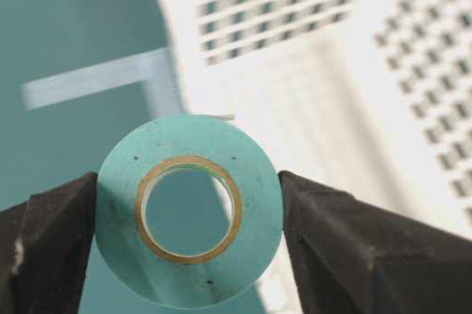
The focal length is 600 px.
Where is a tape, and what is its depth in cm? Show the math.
Pixel: (165, 145)
Edge pixels: (189, 115), (189, 308)
Apparent size = 308 - 115 = 193 px
True size: about 5.2 cm
Distance = focal length * true size / apparent size = 600 * 5.2 / 193 = 16.2 cm
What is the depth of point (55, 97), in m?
0.352
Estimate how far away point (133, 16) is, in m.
0.369
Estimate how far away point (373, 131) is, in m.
0.338
